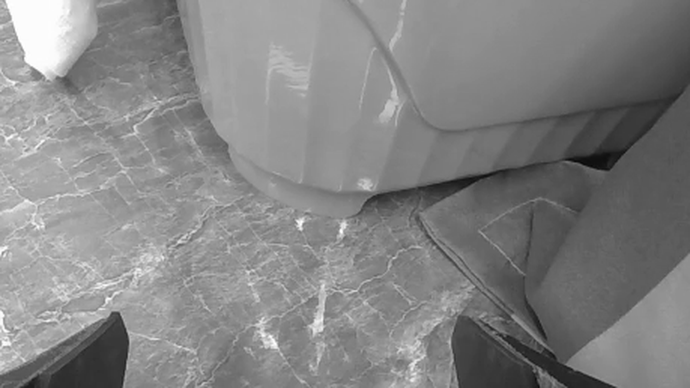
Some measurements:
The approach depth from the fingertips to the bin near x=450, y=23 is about 7.0 centimetres.
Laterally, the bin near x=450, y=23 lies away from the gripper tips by 4.4 centimetres right.
